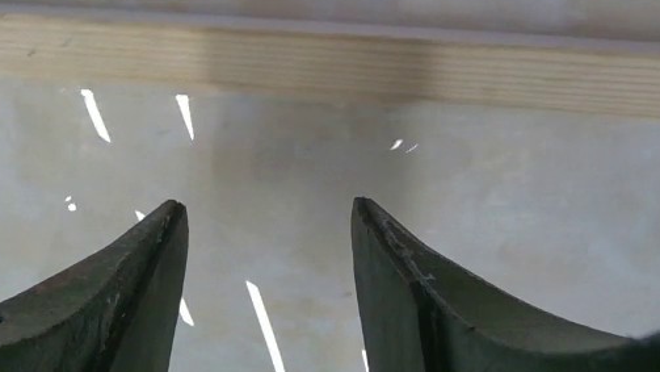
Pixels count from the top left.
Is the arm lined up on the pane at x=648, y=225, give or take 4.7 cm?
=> no
